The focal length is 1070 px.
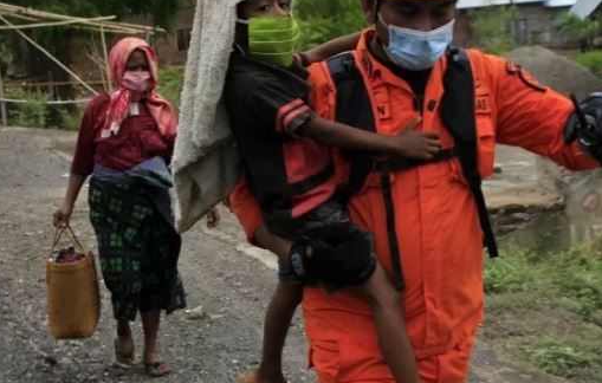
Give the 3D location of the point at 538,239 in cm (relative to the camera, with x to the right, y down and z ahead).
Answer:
(187, 38, 833)

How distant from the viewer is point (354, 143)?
2.48 metres

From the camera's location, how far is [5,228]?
9.28 m

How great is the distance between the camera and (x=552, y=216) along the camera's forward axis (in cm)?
834

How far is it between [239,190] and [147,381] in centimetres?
287

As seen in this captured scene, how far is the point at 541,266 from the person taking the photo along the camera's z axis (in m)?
7.81

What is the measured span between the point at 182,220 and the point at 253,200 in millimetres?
250

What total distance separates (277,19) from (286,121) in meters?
0.29

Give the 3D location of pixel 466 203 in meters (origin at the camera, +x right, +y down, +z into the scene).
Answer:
(0.41, 0.03, 2.64)

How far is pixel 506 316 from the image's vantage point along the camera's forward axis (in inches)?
261

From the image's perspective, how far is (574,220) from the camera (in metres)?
8.38

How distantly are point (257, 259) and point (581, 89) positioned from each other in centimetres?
1861

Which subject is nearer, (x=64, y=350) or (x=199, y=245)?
(x=64, y=350)

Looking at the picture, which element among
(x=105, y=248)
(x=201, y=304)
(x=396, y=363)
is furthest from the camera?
(x=201, y=304)

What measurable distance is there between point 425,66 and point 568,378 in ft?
11.6

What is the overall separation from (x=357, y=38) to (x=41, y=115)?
663 inches

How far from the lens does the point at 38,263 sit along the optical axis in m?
7.90

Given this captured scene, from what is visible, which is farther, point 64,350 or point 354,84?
point 64,350

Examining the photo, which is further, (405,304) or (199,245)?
(199,245)

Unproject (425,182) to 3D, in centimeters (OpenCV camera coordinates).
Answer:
(30, -2, 256)

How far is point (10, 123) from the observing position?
19.6 meters

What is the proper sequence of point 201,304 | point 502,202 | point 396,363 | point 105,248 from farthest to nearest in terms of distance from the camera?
point 502,202 → point 201,304 → point 105,248 → point 396,363

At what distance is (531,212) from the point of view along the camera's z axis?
8.30m
